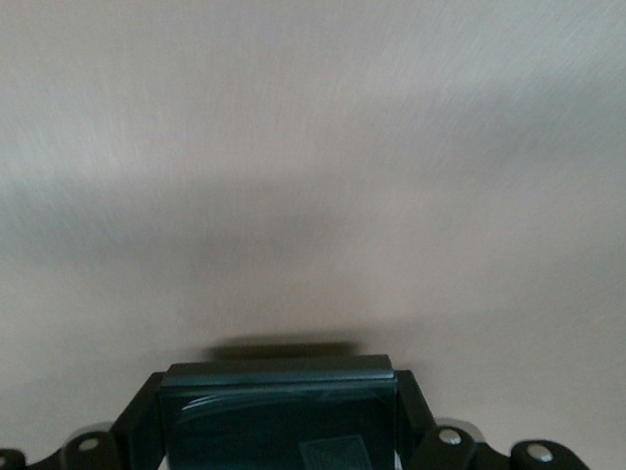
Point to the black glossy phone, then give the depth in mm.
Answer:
(275, 411), 133 mm

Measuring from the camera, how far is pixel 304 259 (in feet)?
0.50

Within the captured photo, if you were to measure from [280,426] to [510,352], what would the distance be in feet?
0.28

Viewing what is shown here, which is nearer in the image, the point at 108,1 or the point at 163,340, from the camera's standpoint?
the point at 108,1

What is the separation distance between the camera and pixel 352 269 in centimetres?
15.3

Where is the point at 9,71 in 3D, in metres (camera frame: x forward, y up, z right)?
(0.140, 0.052, -0.097)

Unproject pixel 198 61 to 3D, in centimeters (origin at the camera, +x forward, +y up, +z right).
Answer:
(13.9, 5.5, -3.7)

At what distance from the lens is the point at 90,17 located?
0.14 m

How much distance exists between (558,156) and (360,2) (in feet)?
0.27

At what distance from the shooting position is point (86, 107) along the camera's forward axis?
142 mm

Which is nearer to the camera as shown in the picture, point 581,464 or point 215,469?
point 581,464

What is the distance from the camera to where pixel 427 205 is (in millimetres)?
149

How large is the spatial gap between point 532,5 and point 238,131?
101 mm

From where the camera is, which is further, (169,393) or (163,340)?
(163,340)

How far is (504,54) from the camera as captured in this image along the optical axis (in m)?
0.14

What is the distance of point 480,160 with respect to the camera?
0.478 feet

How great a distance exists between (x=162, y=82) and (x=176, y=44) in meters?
0.01

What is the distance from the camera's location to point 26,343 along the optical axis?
0.520 feet
